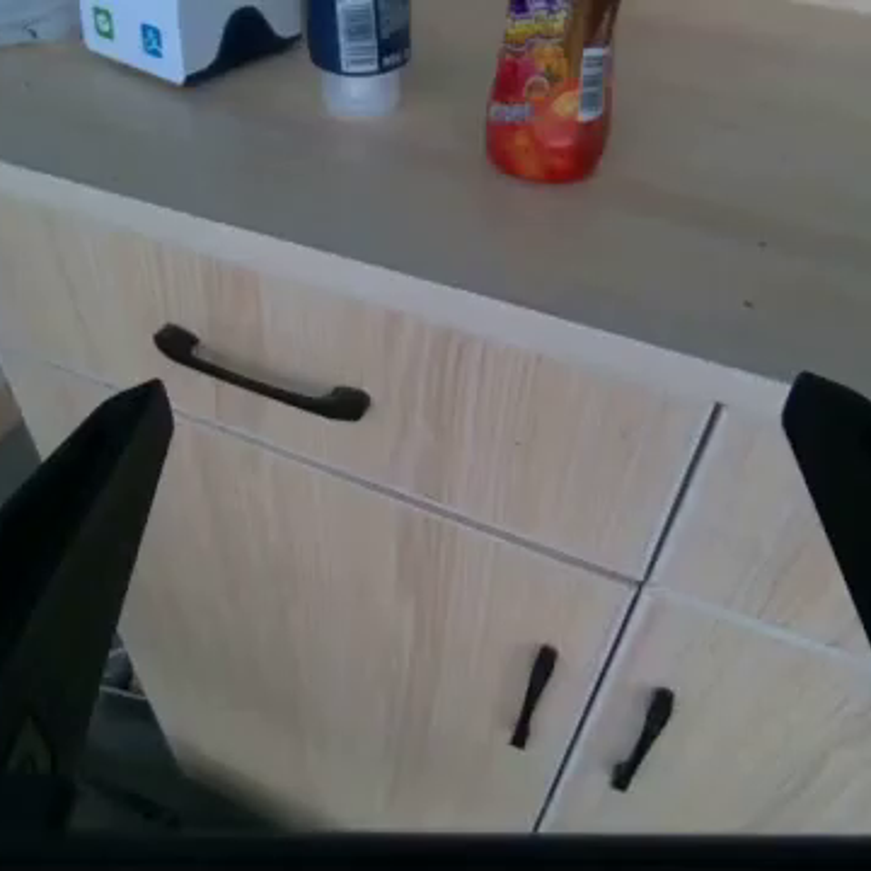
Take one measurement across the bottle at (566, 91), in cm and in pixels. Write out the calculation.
Physical size ≈ 6.0 cm
Edge pixels: (493, 87), (614, 94)
Size in pixels = √((614 - 493)² + (94 - 87)²) = 121 px
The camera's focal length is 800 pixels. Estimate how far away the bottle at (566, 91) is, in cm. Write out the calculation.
Distance = focal length · physical size / size in pixels = 800 · 6.0 / 121 = 39.7 cm
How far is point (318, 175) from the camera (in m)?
0.422
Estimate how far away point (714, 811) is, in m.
0.596
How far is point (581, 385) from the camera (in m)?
0.366
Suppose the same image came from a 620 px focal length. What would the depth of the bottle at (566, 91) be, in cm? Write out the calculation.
Distance = focal length · physical size / size in pixels = 620 · 6.0 / 121 = 30.7 cm
